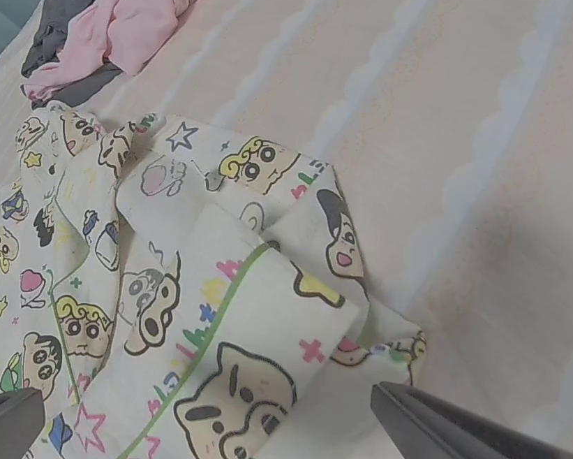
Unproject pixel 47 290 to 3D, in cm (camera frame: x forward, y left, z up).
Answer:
(24.5, 18.8, -5.2)

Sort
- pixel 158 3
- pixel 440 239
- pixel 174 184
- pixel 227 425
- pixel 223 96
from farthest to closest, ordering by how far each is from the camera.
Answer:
pixel 158 3 > pixel 223 96 > pixel 174 184 > pixel 440 239 > pixel 227 425

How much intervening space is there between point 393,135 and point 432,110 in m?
0.02

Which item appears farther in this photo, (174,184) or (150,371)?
(174,184)

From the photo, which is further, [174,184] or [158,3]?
[158,3]

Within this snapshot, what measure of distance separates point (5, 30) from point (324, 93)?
5.054 feet

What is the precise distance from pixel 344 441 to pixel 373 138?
0.444 ft

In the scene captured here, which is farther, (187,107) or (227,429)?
(187,107)

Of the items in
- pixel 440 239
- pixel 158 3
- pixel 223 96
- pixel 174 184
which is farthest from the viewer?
pixel 158 3

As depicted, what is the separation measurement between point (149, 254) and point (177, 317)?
10.0 cm

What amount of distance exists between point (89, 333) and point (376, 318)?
173mm

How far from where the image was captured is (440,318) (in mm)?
139

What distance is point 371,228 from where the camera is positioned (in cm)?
16.5

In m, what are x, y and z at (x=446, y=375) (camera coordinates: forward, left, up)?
(0.131, -0.062, -0.054)

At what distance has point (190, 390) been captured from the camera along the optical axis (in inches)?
5.11

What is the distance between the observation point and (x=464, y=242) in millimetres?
146

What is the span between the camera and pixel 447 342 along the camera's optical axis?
5.31 inches

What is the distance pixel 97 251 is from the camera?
0.22 meters

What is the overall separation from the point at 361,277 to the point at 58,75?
0.40 metres

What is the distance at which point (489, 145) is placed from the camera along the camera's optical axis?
0.15 metres

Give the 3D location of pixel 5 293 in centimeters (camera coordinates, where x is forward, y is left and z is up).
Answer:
(28.2, 27.2, -6.7)

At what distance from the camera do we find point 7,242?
0.29 meters

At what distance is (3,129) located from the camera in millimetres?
487
